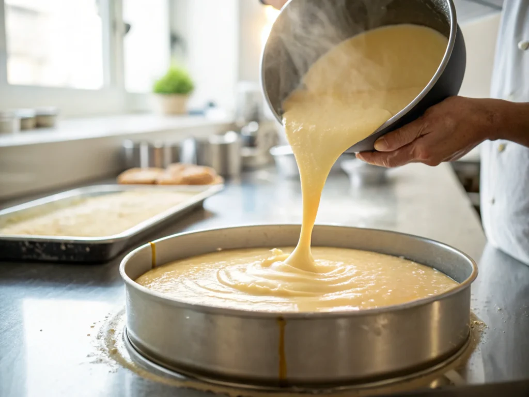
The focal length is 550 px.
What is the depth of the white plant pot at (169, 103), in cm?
394.9
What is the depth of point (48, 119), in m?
2.486
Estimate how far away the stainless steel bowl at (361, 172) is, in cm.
244.1
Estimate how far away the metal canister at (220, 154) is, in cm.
269.1
